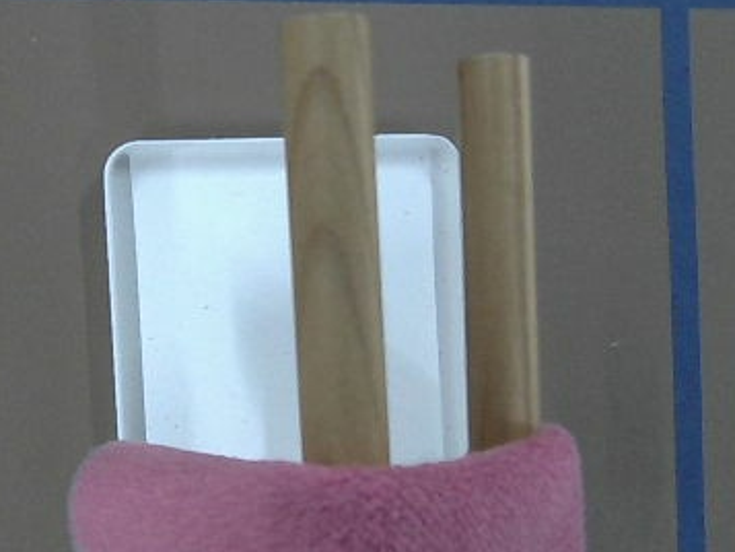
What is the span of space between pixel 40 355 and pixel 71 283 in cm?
2.2

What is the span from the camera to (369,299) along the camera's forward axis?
160 millimetres

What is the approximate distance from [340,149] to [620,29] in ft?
0.638

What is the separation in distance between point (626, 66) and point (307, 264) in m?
0.198

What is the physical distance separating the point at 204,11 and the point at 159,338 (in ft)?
0.318

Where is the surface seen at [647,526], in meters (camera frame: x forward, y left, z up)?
(0.318, -0.092, -0.082)

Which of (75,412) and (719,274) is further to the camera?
(719,274)

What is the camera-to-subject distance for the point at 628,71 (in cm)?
31.8

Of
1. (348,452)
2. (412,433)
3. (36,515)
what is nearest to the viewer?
(348,452)

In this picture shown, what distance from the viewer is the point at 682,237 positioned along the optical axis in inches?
12.68

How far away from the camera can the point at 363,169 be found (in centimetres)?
15.6

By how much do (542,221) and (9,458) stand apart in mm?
177

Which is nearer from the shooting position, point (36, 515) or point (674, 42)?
point (36, 515)

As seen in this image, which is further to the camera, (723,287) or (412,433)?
(723,287)

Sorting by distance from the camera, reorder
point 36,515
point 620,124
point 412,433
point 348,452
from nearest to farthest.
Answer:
point 348,452
point 36,515
point 412,433
point 620,124

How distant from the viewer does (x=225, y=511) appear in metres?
0.154

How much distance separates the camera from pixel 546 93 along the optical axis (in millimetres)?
310

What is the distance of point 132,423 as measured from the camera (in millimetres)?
273

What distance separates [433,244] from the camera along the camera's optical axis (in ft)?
0.974

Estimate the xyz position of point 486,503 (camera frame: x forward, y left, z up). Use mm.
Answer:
(147, -18, -35)

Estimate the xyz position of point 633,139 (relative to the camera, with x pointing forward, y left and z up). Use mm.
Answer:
(318, -86, 44)

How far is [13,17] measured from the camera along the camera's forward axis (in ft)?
0.878

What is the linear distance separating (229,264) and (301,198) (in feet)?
0.426
